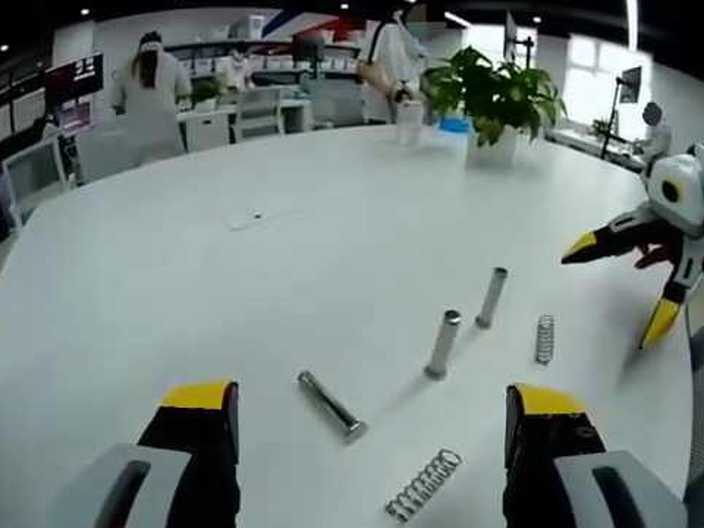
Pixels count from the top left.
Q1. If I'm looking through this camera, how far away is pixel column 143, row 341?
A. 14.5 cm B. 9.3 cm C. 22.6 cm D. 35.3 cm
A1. C

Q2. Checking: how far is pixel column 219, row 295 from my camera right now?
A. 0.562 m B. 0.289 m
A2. B

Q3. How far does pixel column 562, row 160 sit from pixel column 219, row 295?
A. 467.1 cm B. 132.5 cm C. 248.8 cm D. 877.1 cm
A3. B

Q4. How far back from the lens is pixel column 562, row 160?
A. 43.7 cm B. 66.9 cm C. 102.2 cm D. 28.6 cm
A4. C

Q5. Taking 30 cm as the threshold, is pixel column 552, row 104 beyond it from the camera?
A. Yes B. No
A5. A

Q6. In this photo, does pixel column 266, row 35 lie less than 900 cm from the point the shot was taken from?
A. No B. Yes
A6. B

